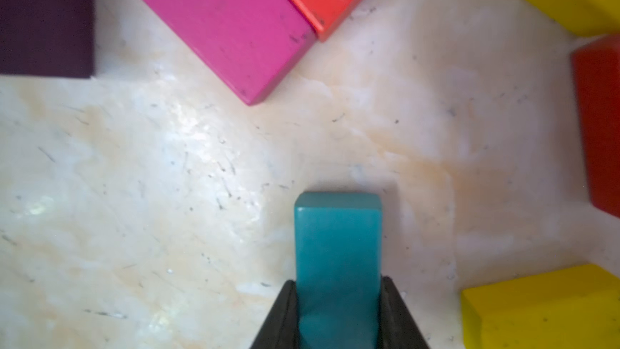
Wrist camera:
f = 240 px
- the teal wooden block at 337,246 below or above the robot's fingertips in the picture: above
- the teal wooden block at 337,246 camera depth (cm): 8.2
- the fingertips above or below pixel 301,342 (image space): above
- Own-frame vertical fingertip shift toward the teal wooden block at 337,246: up
